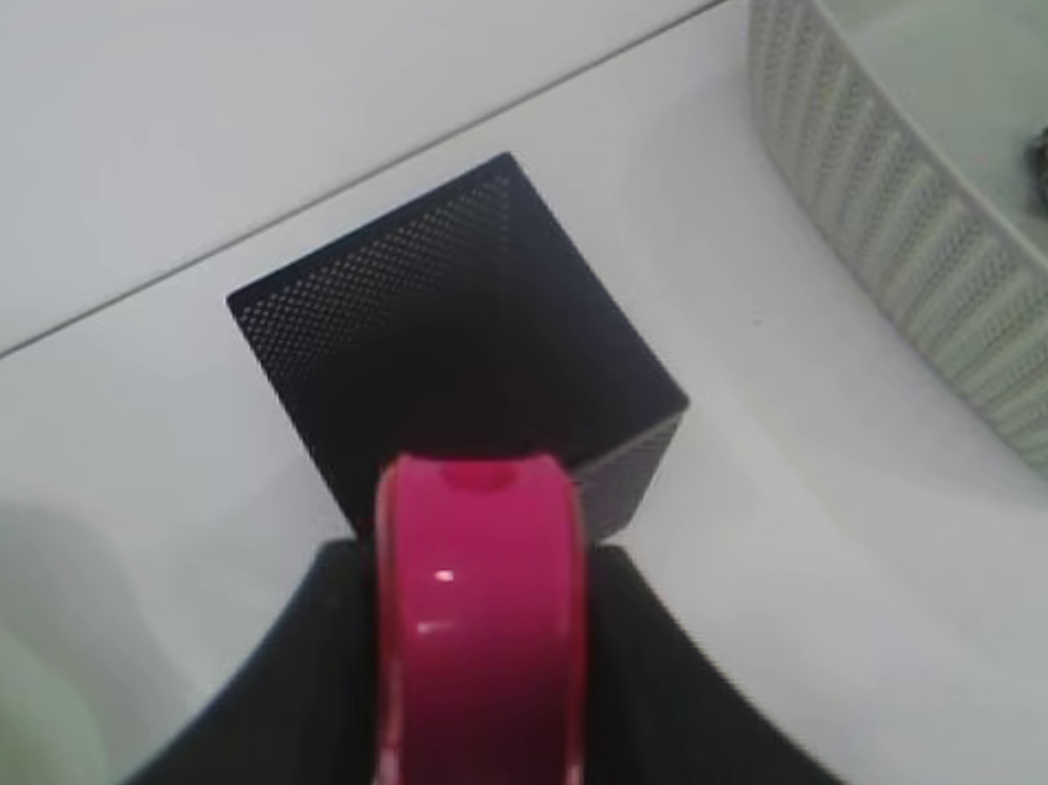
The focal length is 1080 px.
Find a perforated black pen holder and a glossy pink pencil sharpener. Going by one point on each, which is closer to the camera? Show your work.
Perforated black pen holder: pixel (467, 335), depth: about 23.1 cm
Glossy pink pencil sharpener: pixel (480, 697), depth: about 9.8 cm
Depths: 9.8 < 23.1
Closer: glossy pink pencil sharpener
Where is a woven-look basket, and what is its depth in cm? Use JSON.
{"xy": [896, 178], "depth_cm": 27.5}
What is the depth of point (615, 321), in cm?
22.4
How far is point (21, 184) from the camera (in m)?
0.367
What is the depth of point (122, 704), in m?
0.303
